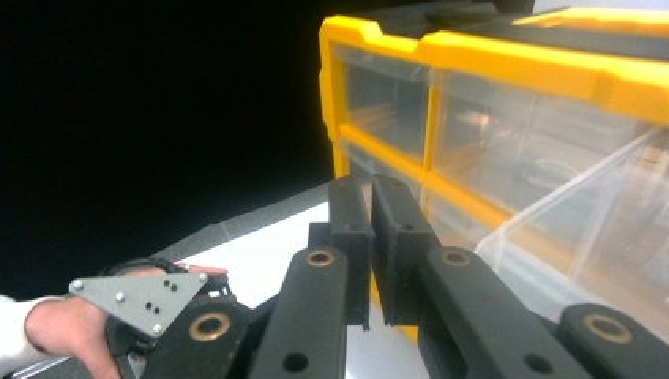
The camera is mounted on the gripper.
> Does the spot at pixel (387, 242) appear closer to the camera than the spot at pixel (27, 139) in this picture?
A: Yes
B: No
A: Yes
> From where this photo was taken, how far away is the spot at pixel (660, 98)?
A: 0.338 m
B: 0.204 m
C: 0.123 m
C: 0.123 m
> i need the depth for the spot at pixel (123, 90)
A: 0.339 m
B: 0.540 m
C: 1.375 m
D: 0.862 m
D: 0.862 m
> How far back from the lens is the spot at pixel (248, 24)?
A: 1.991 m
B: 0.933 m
B: 0.933 m
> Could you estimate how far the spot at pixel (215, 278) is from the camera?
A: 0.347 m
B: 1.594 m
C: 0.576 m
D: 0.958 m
A: 0.347 m
